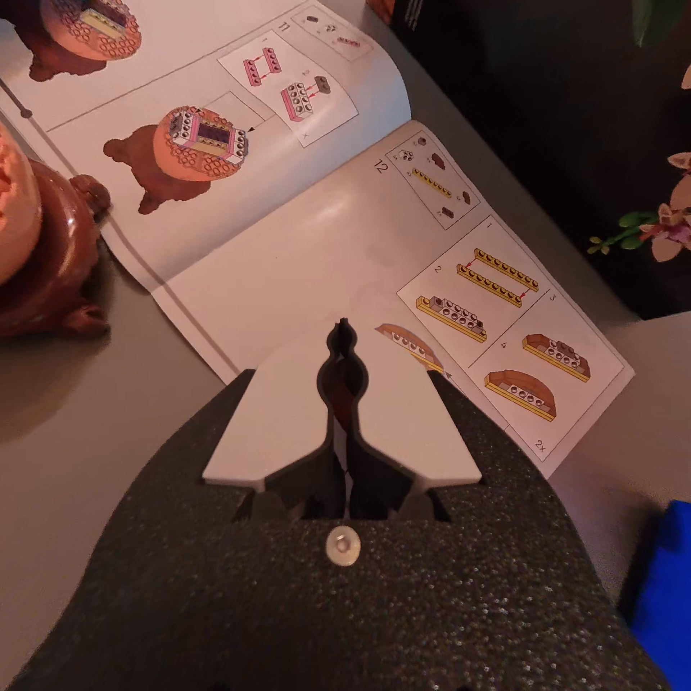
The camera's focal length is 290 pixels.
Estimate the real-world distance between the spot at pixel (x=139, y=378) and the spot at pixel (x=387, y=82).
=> 0.208 m
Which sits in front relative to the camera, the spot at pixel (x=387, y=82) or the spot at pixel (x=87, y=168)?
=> the spot at pixel (x=87, y=168)
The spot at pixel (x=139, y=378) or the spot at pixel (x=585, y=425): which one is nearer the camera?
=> the spot at pixel (x=139, y=378)
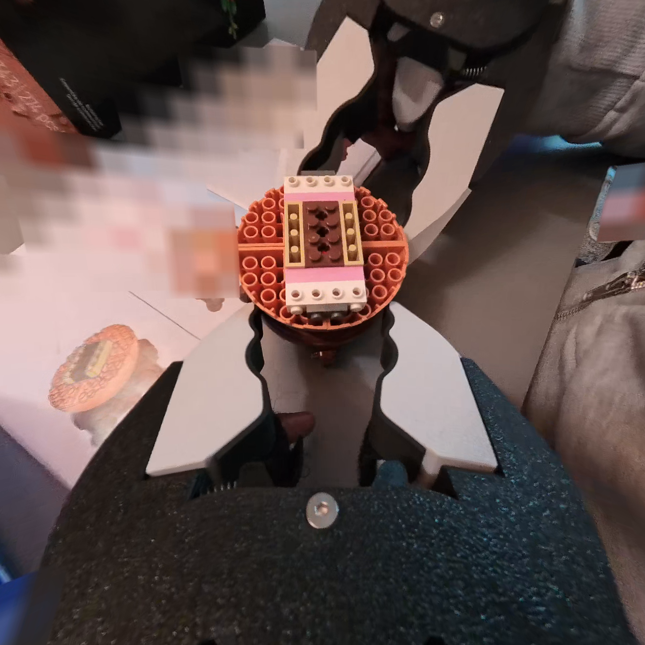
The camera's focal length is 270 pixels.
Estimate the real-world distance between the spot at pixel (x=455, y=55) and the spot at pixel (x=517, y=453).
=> 0.158 m
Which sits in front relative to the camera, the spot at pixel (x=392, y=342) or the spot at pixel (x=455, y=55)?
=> the spot at pixel (x=392, y=342)
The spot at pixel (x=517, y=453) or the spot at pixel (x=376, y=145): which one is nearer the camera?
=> the spot at pixel (x=517, y=453)
